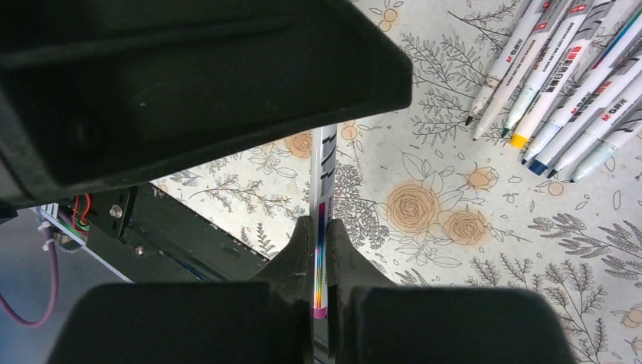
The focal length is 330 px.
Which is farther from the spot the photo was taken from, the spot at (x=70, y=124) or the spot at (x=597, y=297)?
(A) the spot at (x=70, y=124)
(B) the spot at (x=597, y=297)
(B) the spot at (x=597, y=297)
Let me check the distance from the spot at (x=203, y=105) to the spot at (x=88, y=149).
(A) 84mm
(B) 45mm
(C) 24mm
(C) 24mm
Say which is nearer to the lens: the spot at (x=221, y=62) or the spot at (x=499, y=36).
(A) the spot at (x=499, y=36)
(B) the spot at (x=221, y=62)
(B) the spot at (x=221, y=62)
